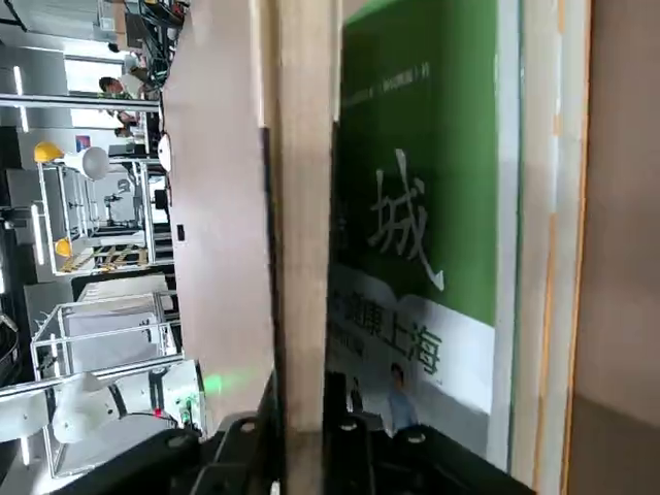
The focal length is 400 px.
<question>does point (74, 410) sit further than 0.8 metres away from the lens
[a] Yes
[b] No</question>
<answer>a</answer>
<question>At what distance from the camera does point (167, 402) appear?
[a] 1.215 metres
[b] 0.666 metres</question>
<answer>a</answer>
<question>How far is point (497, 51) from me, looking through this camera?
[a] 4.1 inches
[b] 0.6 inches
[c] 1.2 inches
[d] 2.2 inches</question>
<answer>a</answer>
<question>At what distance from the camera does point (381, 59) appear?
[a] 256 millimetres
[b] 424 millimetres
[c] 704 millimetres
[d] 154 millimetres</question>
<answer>d</answer>
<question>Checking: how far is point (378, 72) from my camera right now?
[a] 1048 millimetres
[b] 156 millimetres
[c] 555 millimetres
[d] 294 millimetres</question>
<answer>b</answer>
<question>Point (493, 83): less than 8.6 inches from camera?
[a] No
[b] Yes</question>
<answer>b</answer>
